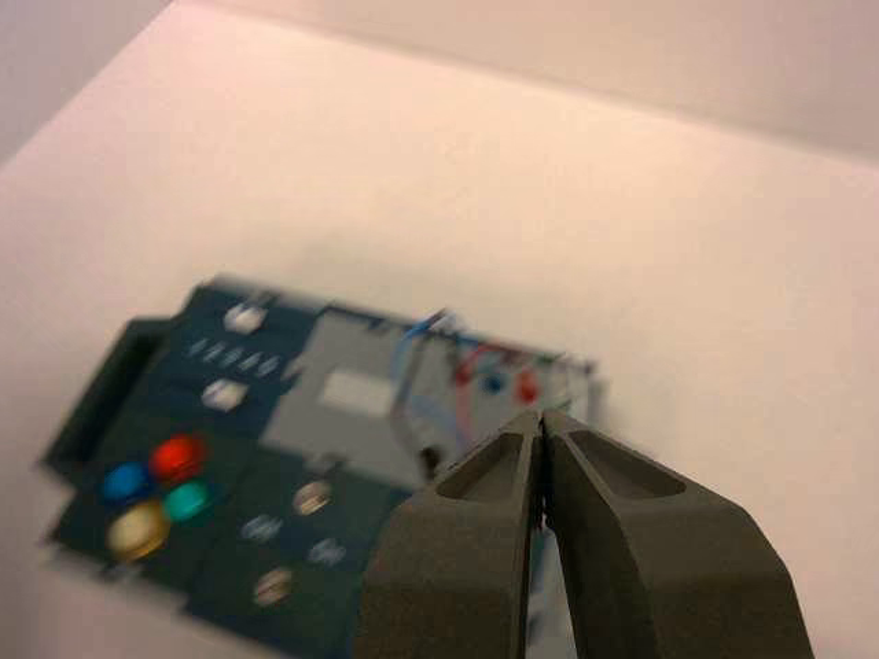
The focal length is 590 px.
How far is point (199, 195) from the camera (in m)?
0.588
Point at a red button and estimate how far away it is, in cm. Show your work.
Location: (177, 459)
Edges: (151, 458), (202, 458)
Size in the image = 202 - 151 = 51 px
True size: about 3.1 cm
Distance from the camera = focal length * true size / size in the image = 590 * 3.1 / 51 = 35.9 cm
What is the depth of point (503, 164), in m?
0.569
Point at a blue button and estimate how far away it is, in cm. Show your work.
Location: (124, 481)
Edges: (102, 493), (148, 473)
Size in the image = sqrt((148 - 102)^2 + (493 - 473)^2) = 50 px
True size: about 3.1 cm
Distance from the camera = focal length * true size / size in the image = 590 * 3.1 / 50 = 36.6 cm
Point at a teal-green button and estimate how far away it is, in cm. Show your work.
Location: (184, 500)
Edges: (166, 511), (206, 491)
Size in the image = sqrt((206 - 166)^2 + (511 - 491)^2) = 45 px
True size: about 2.6 cm
Distance from the camera = focal length * true size / size in the image = 590 * 2.6 / 45 = 34.1 cm
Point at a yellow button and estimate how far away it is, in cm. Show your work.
Location: (136, 534)
Edges: (108, 546), (166, 517)
Size in the image = sqrt((166 - 108)^2 + (546 - 517)^2) = 65 px
True size: about 4.0 cm
Distance from the camera = focal length * true size / size in the image = 590 * 4.0 / 65 = 36.3 cm
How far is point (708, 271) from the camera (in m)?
0.499
